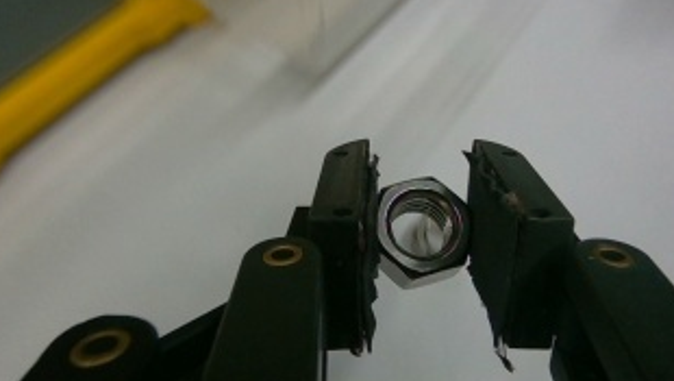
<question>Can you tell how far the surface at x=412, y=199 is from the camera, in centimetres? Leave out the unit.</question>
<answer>9</answer>
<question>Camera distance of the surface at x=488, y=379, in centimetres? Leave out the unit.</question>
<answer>17</answer>
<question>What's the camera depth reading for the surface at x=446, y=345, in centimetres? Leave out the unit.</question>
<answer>18</answer>
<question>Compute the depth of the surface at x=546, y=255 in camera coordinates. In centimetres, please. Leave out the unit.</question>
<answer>7</answer>
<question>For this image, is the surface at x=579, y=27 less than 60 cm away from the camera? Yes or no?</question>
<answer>yes</answer>
